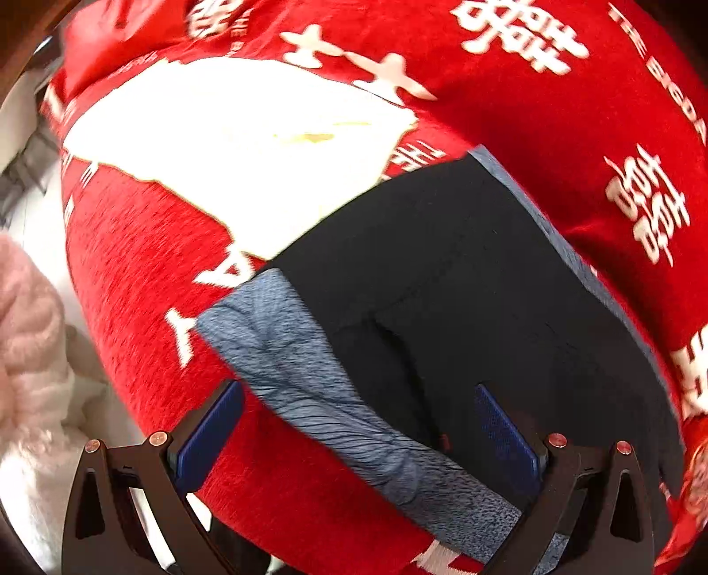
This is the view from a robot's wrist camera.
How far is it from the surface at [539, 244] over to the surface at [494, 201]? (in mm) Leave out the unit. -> 69
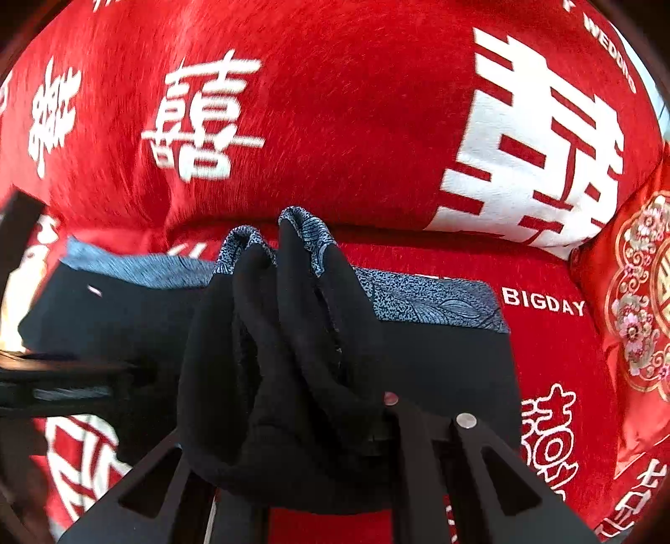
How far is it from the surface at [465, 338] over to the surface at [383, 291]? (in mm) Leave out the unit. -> 75
